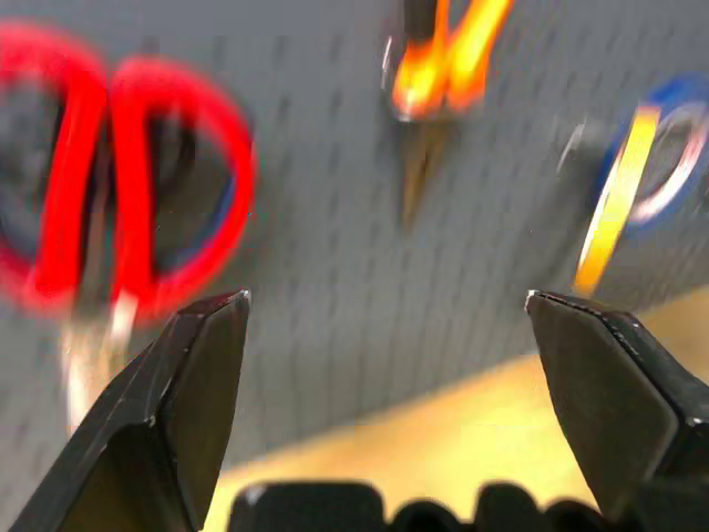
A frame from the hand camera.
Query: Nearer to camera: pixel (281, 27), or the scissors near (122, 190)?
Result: The scissors near (122, 190) sits closer.
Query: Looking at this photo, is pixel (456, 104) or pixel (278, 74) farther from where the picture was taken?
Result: Probably pixel (456, 104).
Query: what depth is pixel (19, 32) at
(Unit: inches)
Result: Maybe 5.4 inches.
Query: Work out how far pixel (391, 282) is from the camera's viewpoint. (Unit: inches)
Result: The camera is 10.5 inches from pixel (391, 282).
